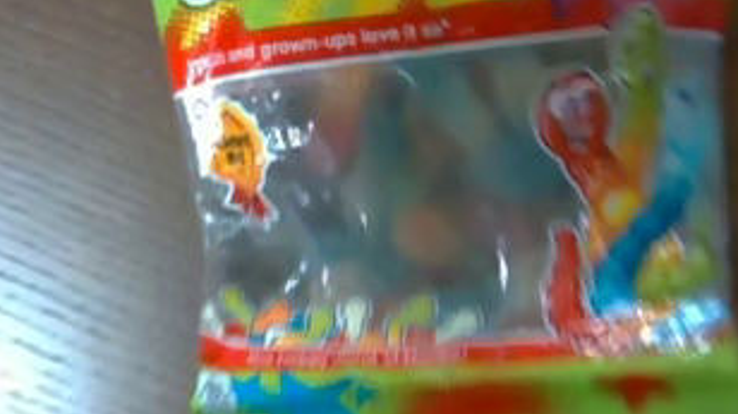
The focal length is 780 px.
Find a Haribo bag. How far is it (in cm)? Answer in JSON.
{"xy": [442, 17], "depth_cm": 16.5}
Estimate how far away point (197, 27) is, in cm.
17.4
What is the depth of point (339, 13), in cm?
16.6
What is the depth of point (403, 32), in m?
0.166
